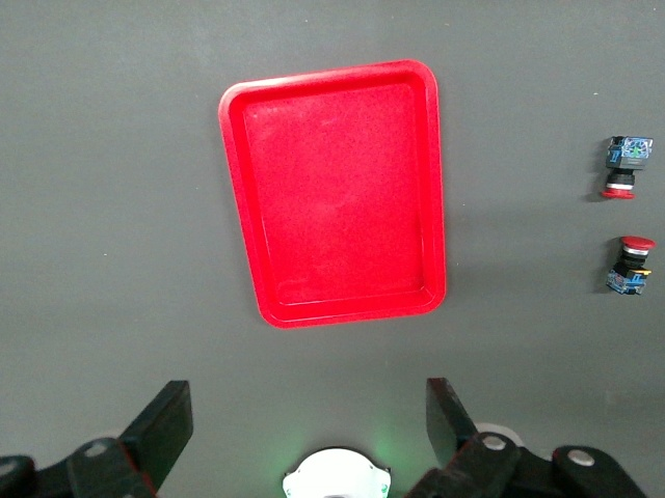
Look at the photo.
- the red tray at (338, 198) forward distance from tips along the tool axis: 389 mm.
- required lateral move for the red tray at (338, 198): Right.
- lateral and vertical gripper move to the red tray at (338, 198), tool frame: Right by 13 mm, up by 102 mm.
